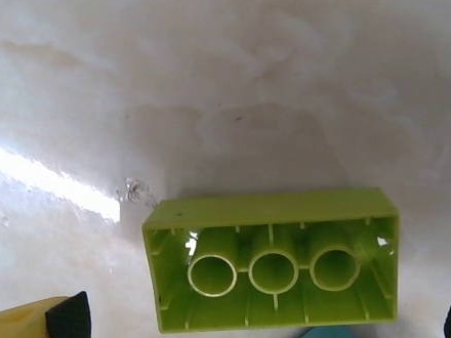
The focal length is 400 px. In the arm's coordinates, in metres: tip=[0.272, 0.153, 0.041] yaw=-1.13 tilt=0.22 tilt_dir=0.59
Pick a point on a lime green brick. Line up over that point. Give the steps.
Lime green brick: at (305, 258)
Spot straight below the gripper: (267, 287)
Error right in the picture ≈ 0.011 m
Error up in the picture ≈ 0.006 m
Picture right, in the arm's axes = (cos(yaw), sin(yaw)) = (cos(-1.13), sin(-1.13)) = (0.427, -0.904)
Picture up, in the arm's axes = (-sin(yaw), cos(yaw)) = (0.904, 0.427)
Move = error right × picture right + error up × picture up = 0.011 × (0.427, -0.904) + 0.006 × (0.904, 0.427) = (0.010, -0.007) m
New position = tip + move = (0.272, 0.153) + (0.010, -0.007) = (0.282, 0.146) m
Length of the move = √(0.010² + (-0.007)²) = 0.012 m
Already lined up (within 0.02 m)? 0.012 < 0.02, so yes
